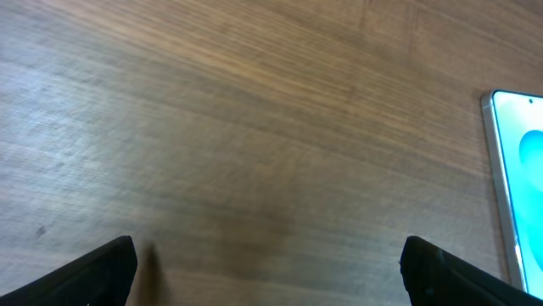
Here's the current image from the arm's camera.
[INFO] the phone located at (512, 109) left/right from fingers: Right by 15.8 cm.
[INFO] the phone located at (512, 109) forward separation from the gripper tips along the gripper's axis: 10.3 cm.
